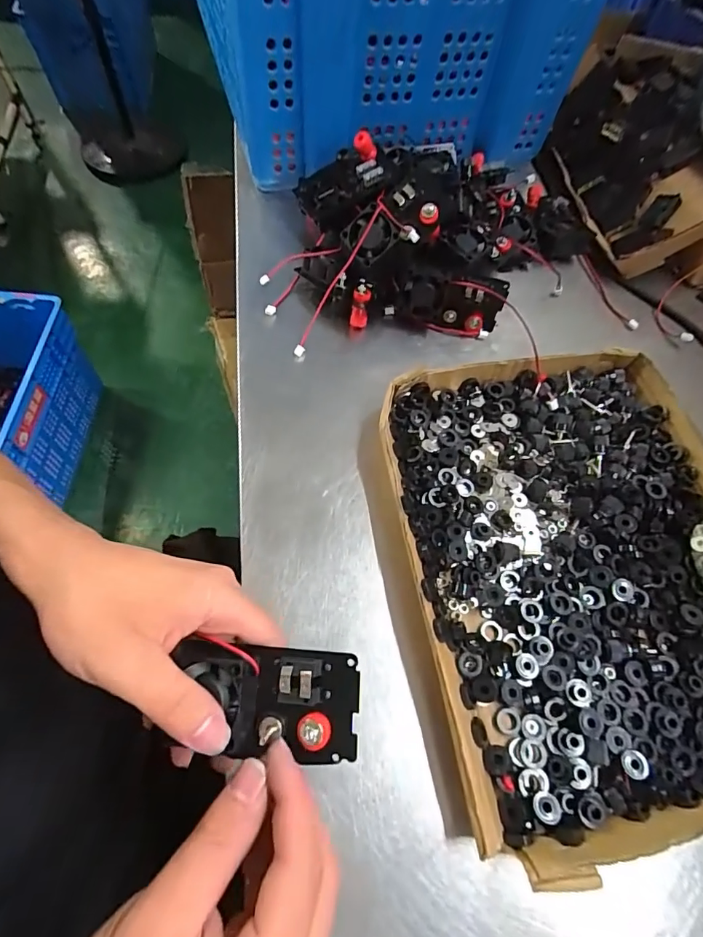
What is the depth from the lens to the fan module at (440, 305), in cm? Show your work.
Opposite edges: (387, 305), (498, 314)
True size across the view ≈ 10.0 cm
Apparent size = √((498 - 387)² + (314 - 305)²) = 111 px
Focal length ≈ 450 px
Distance = focal length × true size / apparent size = 450 × 10.0 / 111 = 40.5 cm
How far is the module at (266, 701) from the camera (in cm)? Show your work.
Opposite edges: (171, 657), (359, 675)
True size across the view ≈ 9.1 cm
Apparent size = √((359 - 171)² + (675 - 657)²) = 189 px
Distance = focal length × true size / apparent size = 450 × 9.1 / 189 = 21.7 cm
